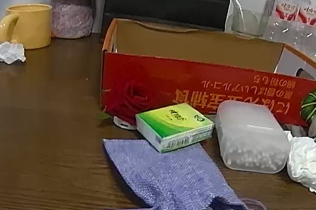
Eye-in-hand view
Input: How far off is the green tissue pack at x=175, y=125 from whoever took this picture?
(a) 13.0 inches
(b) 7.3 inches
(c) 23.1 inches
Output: a
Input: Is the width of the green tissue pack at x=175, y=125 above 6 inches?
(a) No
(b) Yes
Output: a
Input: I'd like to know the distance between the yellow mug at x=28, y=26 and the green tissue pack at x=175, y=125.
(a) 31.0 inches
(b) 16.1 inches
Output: b
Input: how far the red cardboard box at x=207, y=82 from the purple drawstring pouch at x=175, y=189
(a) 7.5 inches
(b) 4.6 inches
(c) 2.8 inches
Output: a
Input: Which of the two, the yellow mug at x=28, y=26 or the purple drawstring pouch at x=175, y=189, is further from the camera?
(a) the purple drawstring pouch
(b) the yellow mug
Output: b
